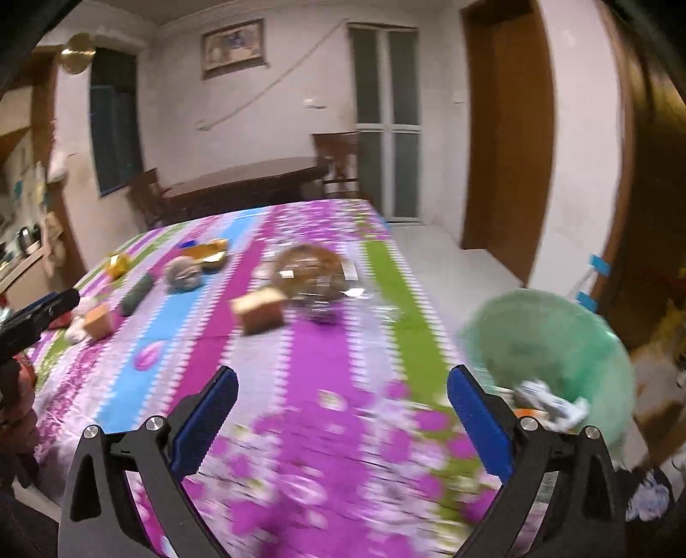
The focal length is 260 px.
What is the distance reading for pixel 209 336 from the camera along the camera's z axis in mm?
246

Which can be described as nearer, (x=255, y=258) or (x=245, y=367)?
(x=245, y=367)

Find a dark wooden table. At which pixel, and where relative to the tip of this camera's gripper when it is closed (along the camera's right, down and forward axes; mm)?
[248,180], offset (-473, -599, 1051)

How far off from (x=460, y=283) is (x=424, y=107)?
5.794 feet

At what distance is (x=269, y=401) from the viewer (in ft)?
0.61

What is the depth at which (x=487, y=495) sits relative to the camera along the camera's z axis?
0.357ft

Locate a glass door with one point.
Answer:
[386, 116]

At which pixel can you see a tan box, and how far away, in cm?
(261, 313), 25.2 cm

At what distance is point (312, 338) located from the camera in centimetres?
24.5

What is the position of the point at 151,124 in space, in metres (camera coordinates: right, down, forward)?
(-1.896, -1.665, 1.676)

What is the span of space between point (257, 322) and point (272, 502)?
17.2 centimetres

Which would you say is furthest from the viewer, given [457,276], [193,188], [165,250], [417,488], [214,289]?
[457,276]

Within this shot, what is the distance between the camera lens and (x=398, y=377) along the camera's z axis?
202 millimetres

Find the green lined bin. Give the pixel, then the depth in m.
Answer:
(553, 344), 0.308 m

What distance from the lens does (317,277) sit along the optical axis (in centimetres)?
27.5

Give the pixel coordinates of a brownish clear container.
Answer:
(308, 271)

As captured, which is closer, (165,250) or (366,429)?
(366,429)

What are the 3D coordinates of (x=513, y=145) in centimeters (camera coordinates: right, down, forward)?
(126.3, -108.7, 141.4)

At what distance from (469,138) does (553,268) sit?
1.25m

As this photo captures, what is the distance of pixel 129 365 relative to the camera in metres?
0.20

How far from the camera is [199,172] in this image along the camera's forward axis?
6.833ft

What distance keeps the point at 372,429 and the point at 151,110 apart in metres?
3.05
